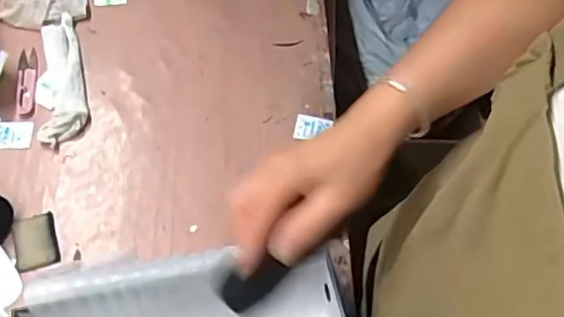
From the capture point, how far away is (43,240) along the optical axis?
619 millimetres

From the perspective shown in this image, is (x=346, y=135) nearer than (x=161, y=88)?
Yes

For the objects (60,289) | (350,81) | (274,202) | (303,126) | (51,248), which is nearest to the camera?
(274,202)

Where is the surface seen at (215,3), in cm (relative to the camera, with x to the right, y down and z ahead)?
(-9.4, -21.7, 78.4)

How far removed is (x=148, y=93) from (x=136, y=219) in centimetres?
16.7

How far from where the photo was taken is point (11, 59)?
722mm

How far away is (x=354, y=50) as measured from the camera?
3.163 ft

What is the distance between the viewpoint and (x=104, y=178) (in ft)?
2.17

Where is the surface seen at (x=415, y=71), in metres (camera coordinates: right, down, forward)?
(0.098, -0.064, 0.424)

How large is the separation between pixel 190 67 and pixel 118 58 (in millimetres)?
95

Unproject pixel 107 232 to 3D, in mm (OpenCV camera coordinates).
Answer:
(-198, 83, 634)

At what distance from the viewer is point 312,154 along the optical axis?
0.39 meters

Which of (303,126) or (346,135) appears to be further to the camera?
(303,126)

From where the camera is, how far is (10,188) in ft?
2.11

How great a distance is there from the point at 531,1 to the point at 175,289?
1.257 feet

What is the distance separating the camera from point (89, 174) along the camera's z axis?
0.66 metres

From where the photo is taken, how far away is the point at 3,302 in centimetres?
58.8

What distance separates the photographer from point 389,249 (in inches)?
20.49

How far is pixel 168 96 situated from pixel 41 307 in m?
0.31

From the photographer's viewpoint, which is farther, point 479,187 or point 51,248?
point 51,248

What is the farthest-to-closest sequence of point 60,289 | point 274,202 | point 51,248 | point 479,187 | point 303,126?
point 303,126, point 51,248, point 60,289, point 274,202, point 479,187

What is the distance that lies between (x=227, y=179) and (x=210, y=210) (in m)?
0.04

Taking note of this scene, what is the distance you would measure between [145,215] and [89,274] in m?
0.14
